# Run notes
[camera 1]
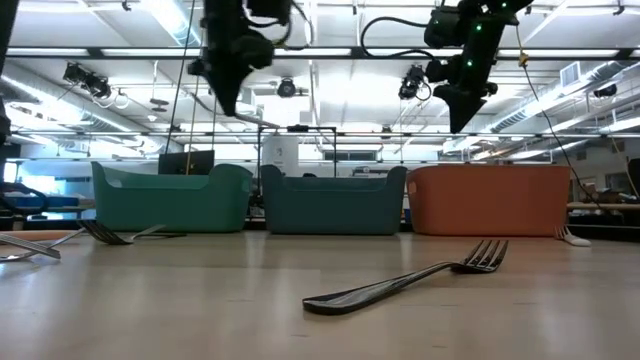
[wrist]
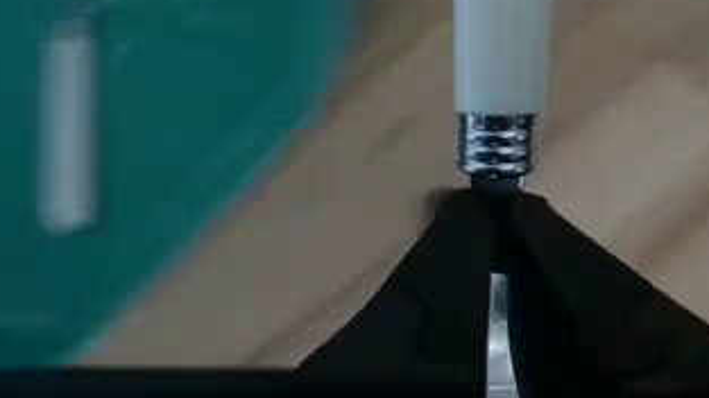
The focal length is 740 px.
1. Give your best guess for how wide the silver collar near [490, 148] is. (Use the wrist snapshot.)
1.1 cm.
